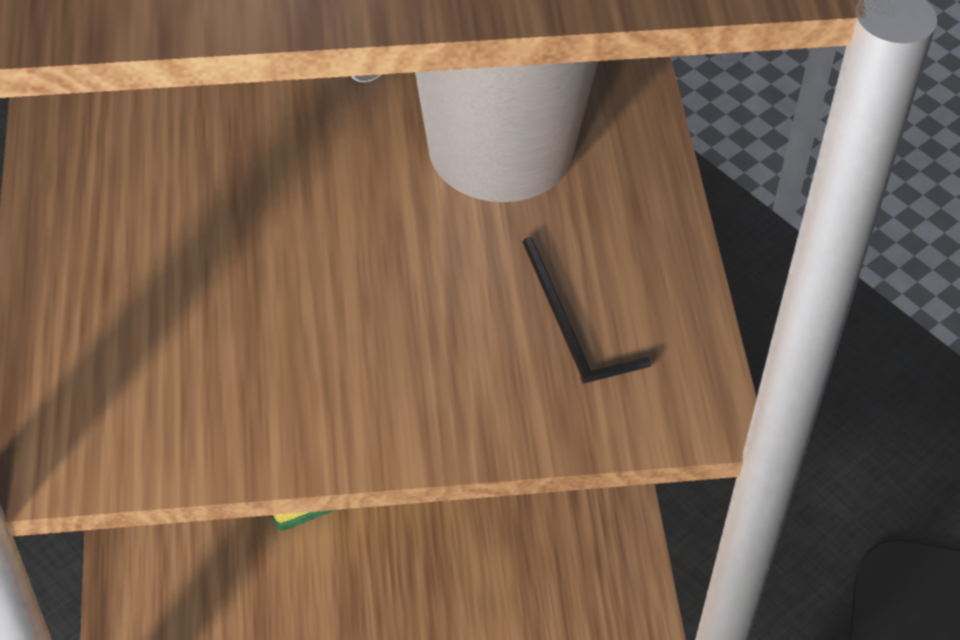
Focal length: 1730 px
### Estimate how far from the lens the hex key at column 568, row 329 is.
I'd say 561 millimetres.

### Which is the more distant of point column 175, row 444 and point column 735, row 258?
The farther one is point column 735, row 258.

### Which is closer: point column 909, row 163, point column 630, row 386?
Point column 630, row 386 is in front.

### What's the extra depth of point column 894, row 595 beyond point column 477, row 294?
Looks like 347 millimetres.

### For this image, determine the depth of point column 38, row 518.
I'd estimate 517 millimetres.

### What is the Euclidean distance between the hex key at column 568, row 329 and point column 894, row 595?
Roughly 432 millimetres in a straight line.

